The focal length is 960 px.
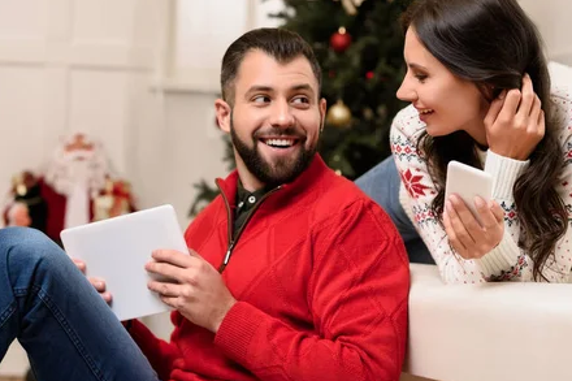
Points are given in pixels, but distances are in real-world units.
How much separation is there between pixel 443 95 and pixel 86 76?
8.43ft

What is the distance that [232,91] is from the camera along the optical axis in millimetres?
1587

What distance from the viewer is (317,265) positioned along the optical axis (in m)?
1.40

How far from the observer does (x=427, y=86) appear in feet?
4.85

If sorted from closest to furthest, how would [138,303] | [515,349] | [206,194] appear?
1. [515,349]
2. [138,303]
3. [206,194]

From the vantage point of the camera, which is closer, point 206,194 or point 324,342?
point 324,342

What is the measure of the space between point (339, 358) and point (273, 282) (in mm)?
183

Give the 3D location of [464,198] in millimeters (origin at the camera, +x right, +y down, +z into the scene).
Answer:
(244, 11, 1307)

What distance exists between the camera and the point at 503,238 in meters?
1.41

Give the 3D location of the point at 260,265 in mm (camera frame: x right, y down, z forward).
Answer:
(-38, 114, 1448)

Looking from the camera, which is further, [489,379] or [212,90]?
[212,90]

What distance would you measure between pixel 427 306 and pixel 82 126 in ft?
8.77

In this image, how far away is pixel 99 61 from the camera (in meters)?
3.80

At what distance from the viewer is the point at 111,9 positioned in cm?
382

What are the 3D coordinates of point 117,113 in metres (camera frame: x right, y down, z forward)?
(-0.68, -0.31, 3.84)

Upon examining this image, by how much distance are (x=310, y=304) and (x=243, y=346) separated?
133 millimetres

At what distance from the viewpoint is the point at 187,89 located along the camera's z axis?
12.6 ft

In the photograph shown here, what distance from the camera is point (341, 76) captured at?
9.85ft

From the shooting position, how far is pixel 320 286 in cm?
137

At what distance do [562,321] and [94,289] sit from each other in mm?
679

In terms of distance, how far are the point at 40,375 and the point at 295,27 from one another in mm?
1948

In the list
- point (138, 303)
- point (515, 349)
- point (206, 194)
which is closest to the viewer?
point (515, 349)

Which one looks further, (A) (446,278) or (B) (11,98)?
(B) (11,98)
